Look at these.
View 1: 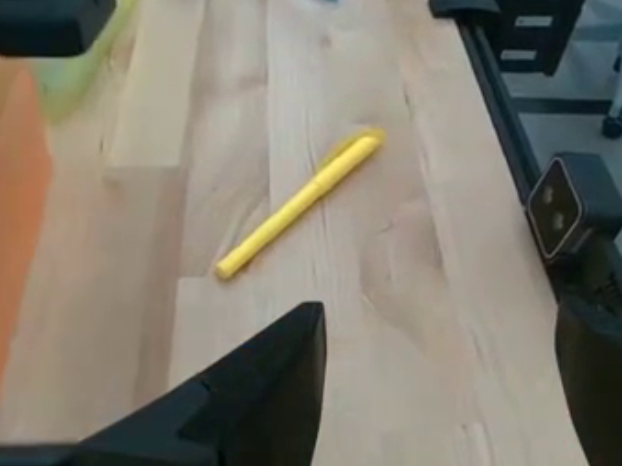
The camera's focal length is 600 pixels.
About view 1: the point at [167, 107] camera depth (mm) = 393
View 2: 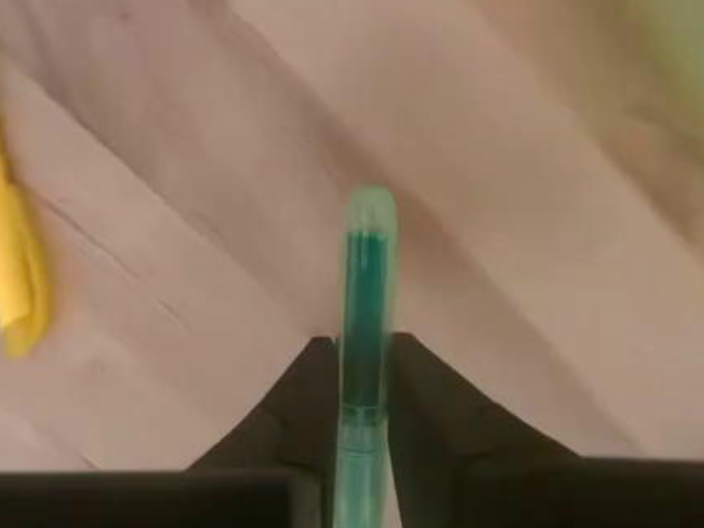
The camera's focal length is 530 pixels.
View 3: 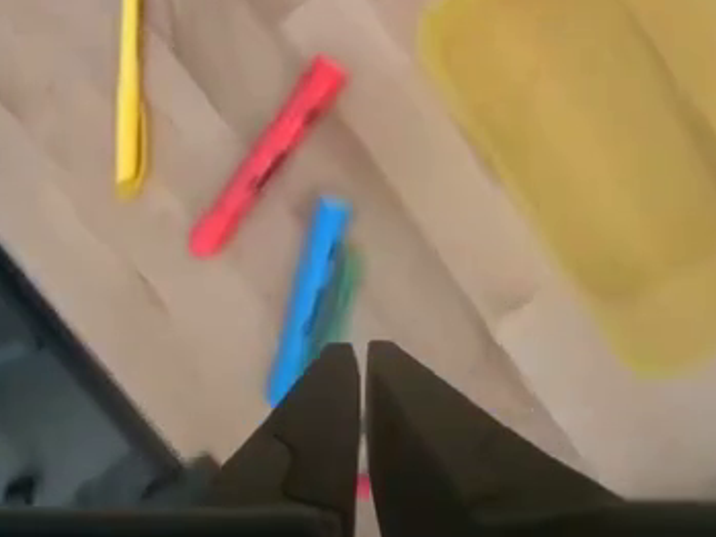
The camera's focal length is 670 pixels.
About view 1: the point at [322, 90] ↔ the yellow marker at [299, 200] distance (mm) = 110
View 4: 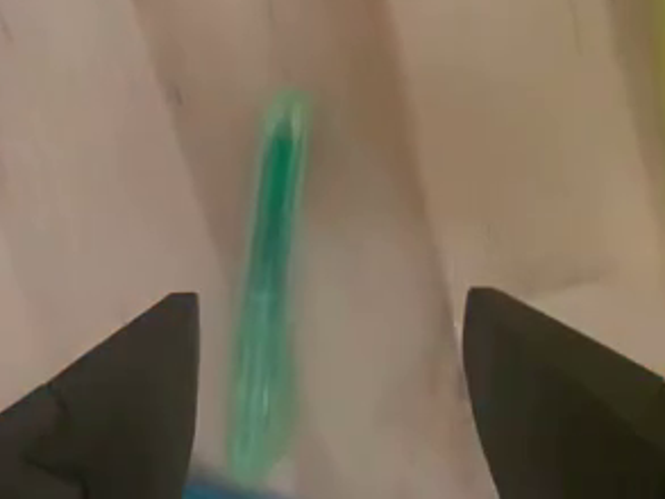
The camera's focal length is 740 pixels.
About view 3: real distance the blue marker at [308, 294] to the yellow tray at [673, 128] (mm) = 195
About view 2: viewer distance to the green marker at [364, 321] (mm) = 100
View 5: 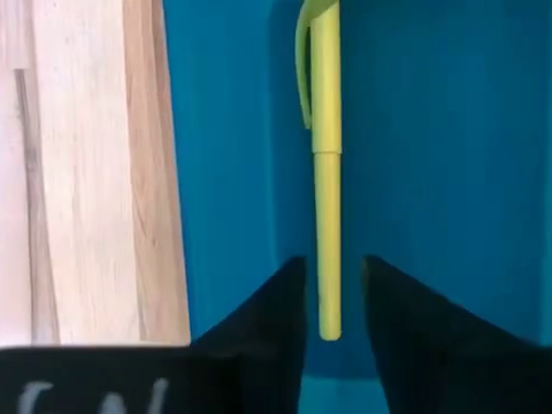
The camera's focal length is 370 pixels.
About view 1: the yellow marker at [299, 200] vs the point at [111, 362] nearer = point at [111, 362]
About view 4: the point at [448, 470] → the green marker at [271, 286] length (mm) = 64
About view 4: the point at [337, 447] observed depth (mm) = 183
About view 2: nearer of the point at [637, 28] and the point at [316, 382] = point at [316, 382]
